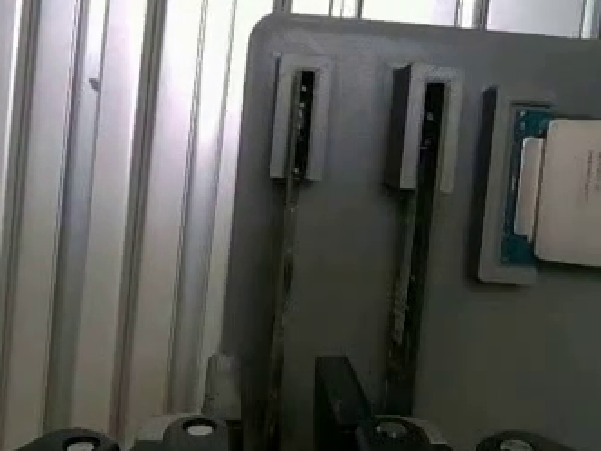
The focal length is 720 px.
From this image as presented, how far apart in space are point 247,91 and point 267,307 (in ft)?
0.220

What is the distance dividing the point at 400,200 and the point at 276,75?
0.054 m

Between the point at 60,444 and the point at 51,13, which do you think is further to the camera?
the point at 51,13

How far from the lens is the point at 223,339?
22.6cm

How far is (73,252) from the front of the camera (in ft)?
0.749

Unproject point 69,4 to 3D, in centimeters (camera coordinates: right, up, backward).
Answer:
(-7.4, 7.1, -21.7)

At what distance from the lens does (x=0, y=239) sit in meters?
0.224

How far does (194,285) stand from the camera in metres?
0.232

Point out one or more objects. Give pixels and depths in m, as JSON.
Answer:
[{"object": "grey holder", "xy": [589, 368], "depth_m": 0.234}]

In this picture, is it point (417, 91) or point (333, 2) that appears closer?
point (417, 91)

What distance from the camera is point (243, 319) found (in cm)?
22.5

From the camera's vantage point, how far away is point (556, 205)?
8.41 inches

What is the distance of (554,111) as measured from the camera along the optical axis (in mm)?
221

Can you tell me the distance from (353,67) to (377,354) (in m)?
0.089

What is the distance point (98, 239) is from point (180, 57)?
0.212ft

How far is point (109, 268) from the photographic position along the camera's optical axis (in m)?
0.228

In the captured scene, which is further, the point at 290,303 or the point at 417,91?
the point at 290,303

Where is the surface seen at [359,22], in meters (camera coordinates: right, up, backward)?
(0.018, 0.062, -0.218)
